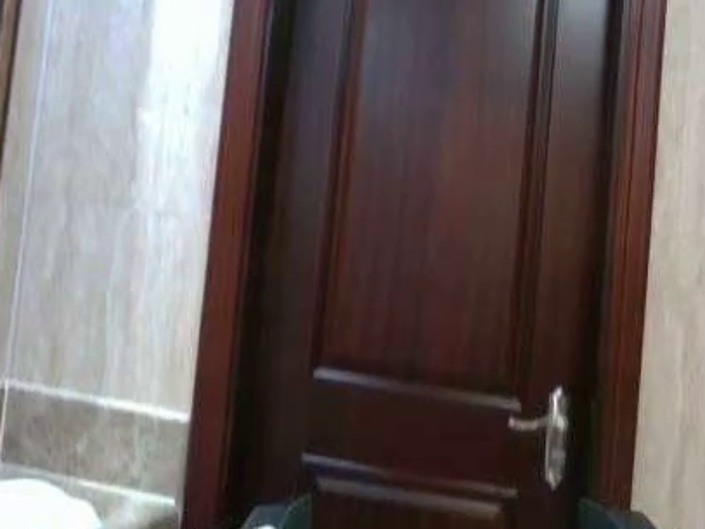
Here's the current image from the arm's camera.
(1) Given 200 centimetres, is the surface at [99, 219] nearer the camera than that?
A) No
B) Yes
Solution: B
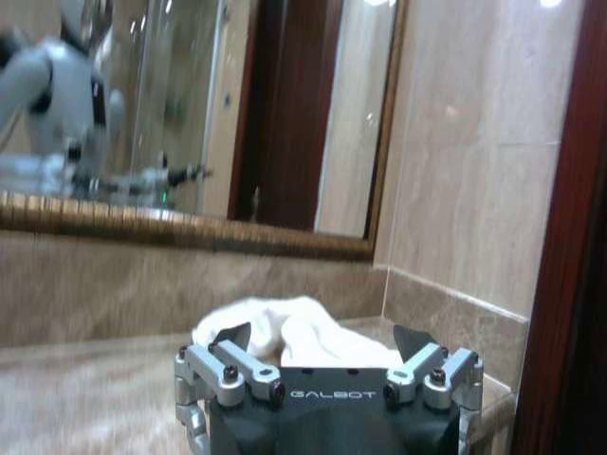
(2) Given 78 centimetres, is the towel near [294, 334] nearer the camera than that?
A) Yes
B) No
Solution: A
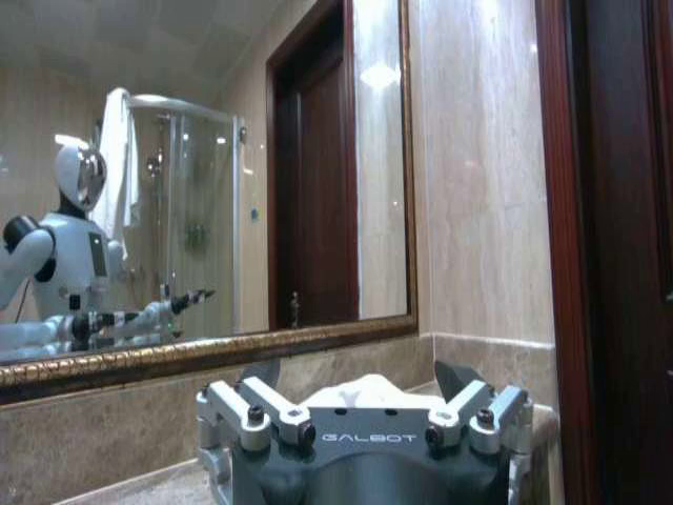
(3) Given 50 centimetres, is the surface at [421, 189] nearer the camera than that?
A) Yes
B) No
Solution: B
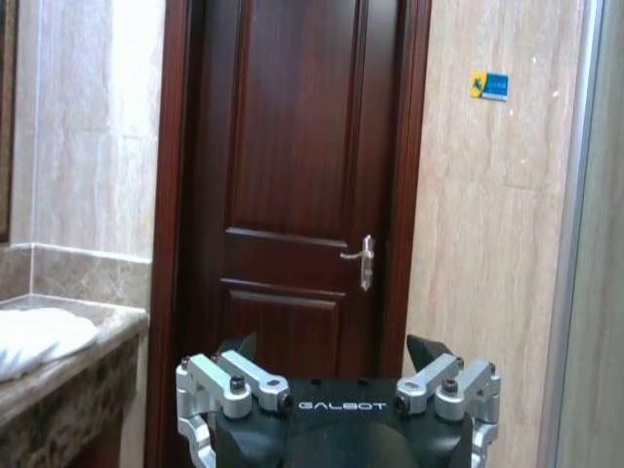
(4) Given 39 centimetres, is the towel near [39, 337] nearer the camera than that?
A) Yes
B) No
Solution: B
